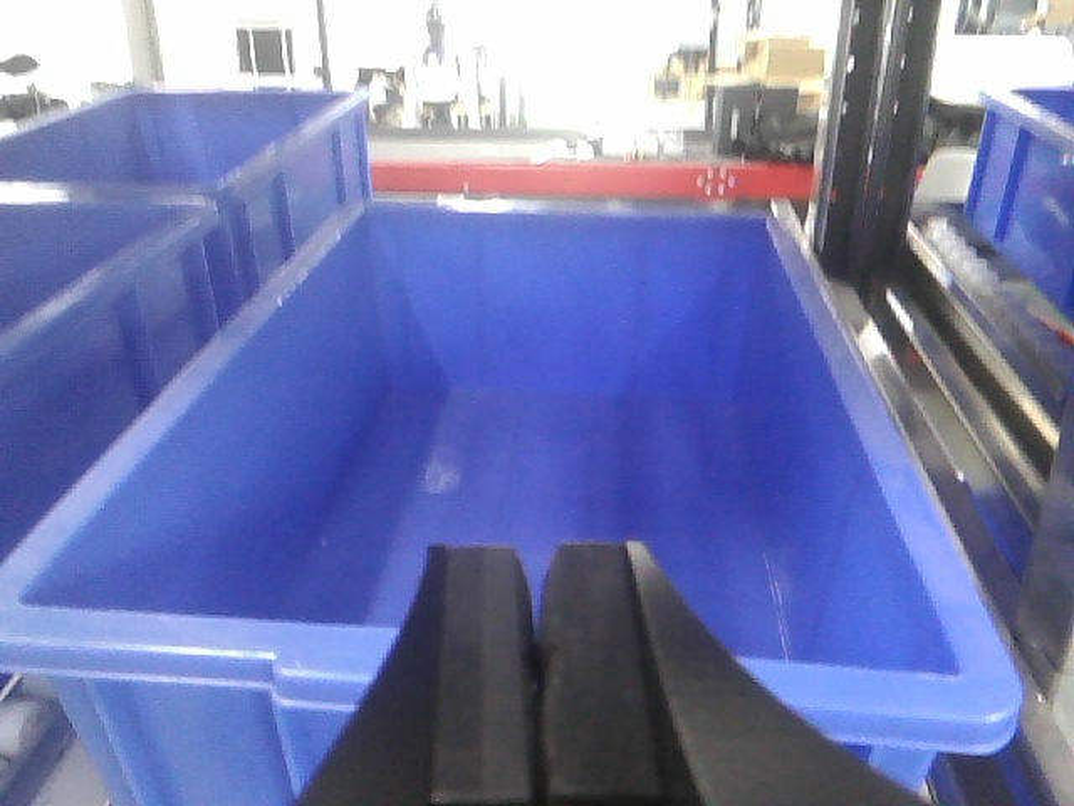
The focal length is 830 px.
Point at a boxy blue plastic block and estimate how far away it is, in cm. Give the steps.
Location: (1019, 205)
Edge pixels: (1020, 91), (1020, 271)
Size in pixels = 271 - 91 = 180 px
Physical size ~ 21.1 cm
Depth = focal length * physical size / size in pixels = 830 * 21.1 / 180 = 97.3 cm
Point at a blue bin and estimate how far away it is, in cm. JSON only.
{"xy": [531, 378], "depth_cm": 73.6}
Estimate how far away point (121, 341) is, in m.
0.578
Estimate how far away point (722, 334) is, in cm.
69.8
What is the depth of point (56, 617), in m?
0.299
